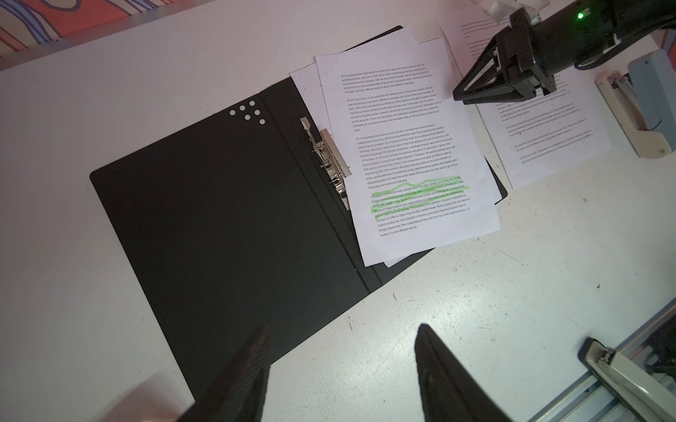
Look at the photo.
Which way should the end effector shift to line up with the folder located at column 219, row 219, left or right?
=> left
Which way should the end effector shift to line up with the metal clip, left or right?
=> left
Along the approach axis only, how far from the fingertips to the folder, in centimeters? Roughly is fine.
=> 21
